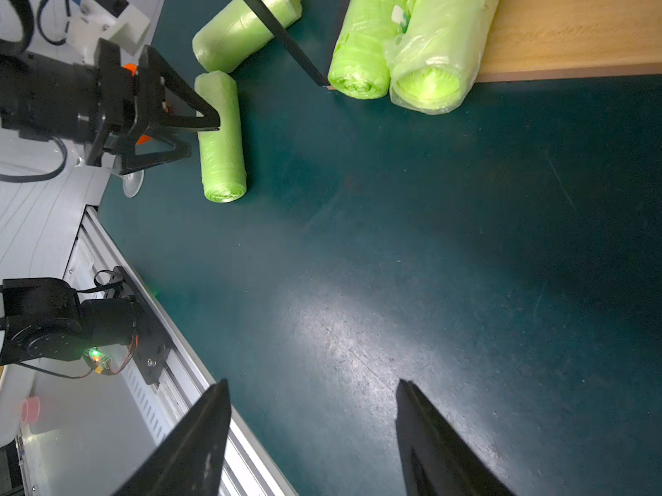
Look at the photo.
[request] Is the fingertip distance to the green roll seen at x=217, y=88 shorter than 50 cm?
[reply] yes
